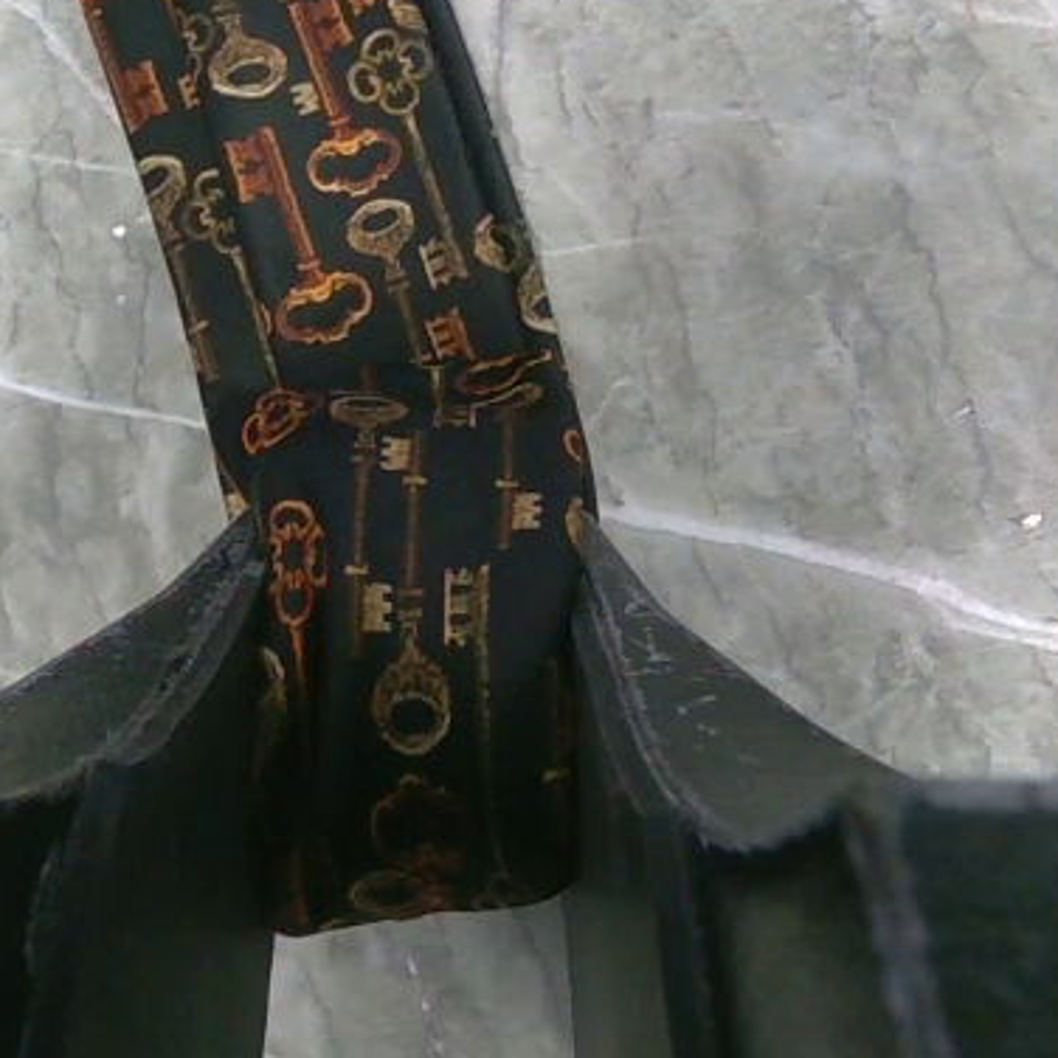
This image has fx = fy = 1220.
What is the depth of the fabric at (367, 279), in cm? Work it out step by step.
Real size ≈ 4.9 cm
Edge pixels: (183, 324), (530, 240)
Size in pixels = √((530 − 183)² + (324 − 240)²) = 357 px
Distance = focal length × real size ÷ size in pixels = 1220 × 4.9 ÷ 357 = 16.7 cm
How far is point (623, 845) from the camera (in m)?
0.084
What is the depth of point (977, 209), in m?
0.151
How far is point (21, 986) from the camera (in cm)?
5.9
